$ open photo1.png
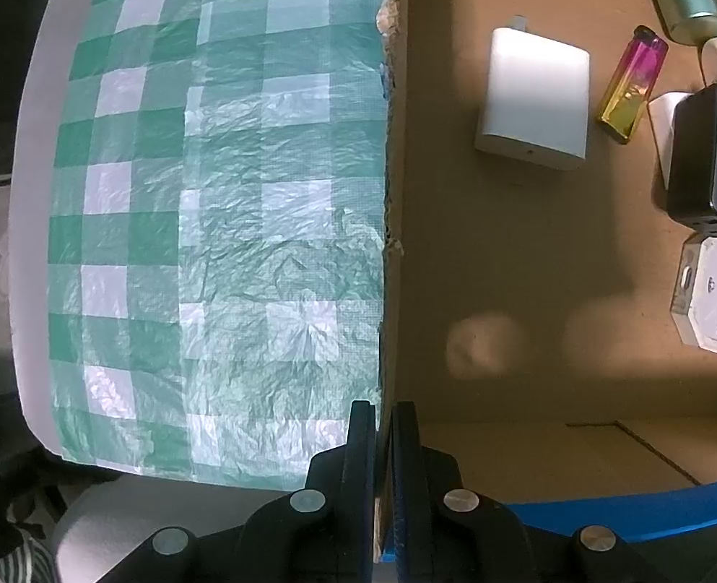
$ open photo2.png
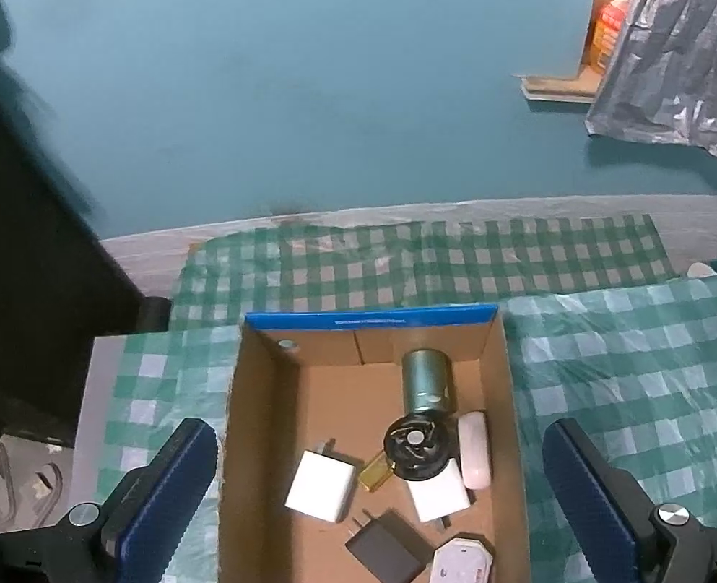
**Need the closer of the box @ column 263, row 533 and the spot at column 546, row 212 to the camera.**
the box @ column 263, row 533

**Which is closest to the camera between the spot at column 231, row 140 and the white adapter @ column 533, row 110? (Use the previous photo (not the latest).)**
the white adapter @ column 533, row 110

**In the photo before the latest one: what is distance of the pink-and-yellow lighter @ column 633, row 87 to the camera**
~0.187 metres

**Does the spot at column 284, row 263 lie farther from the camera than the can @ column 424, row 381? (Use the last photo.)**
yep

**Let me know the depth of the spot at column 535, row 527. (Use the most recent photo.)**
~0.357 metres

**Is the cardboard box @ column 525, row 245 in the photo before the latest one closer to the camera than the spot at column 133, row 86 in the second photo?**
yep

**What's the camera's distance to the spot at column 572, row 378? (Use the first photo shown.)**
~0.207 metres

